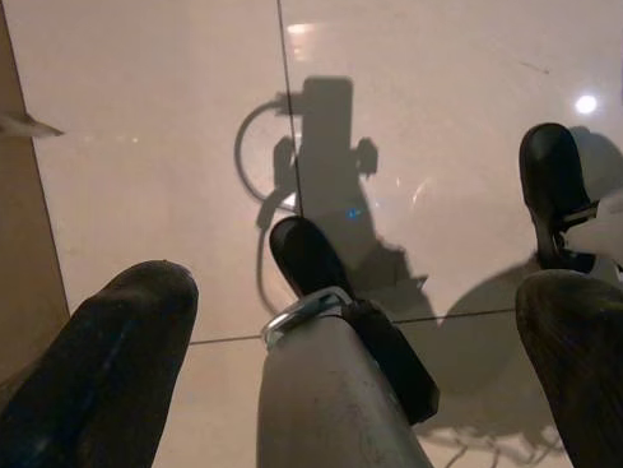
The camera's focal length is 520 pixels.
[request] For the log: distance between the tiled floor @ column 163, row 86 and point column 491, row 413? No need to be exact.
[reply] Looks like 57 cm.
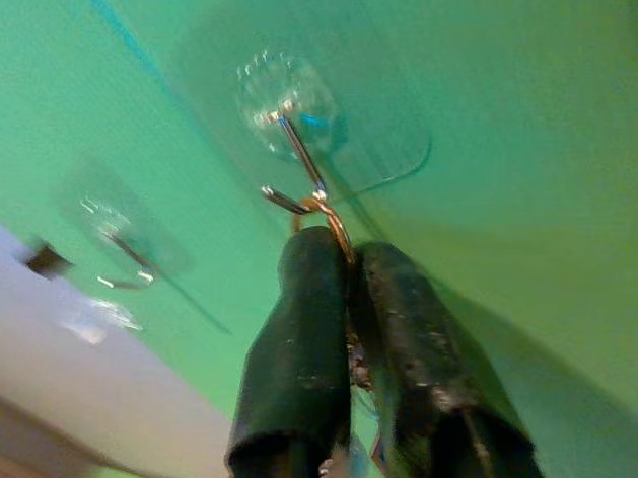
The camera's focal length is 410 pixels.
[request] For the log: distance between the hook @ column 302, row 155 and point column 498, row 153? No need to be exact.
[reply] Looks like 5 cm.
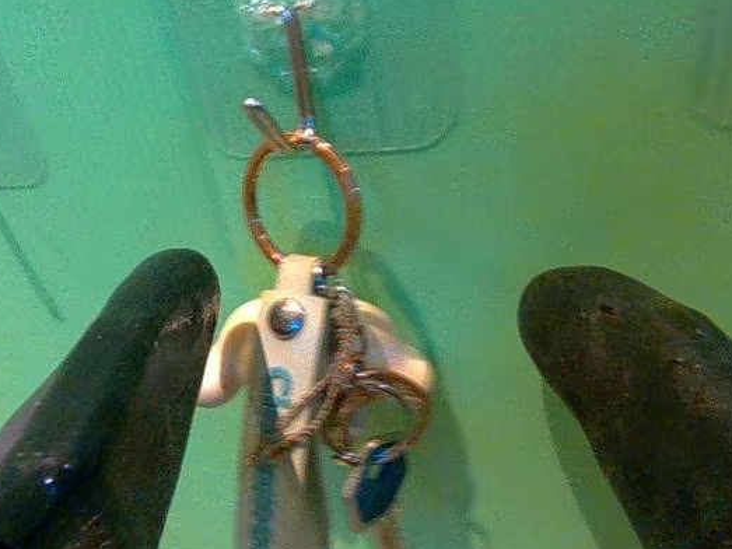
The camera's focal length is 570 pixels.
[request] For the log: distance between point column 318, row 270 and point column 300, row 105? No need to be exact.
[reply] Looks like 3 cm.
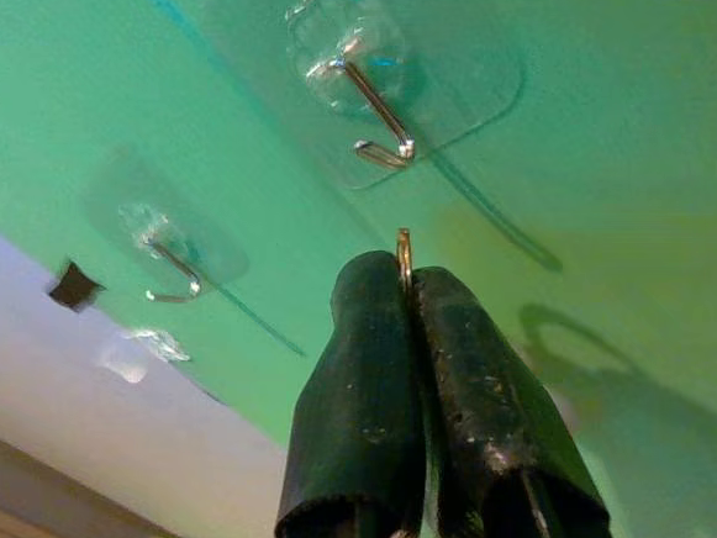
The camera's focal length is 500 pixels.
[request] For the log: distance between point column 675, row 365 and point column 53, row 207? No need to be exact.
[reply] Looks like 22 cm.
